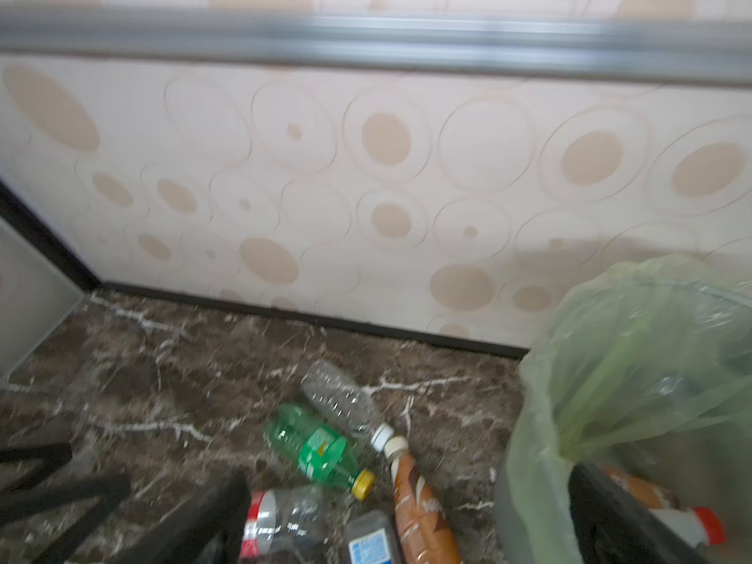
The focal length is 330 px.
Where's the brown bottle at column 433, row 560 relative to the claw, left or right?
Right
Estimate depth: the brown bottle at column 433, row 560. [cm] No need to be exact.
Around 35 cm
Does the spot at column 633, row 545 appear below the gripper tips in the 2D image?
Yes
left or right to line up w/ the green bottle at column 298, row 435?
Left
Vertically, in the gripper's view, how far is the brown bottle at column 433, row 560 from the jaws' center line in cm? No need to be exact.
31 cm down
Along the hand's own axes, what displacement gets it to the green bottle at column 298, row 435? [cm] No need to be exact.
14 cm left / 26 cm down / 25 cm forward
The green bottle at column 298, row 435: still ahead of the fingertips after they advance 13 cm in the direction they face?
Yes
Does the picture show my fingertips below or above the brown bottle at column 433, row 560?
Above
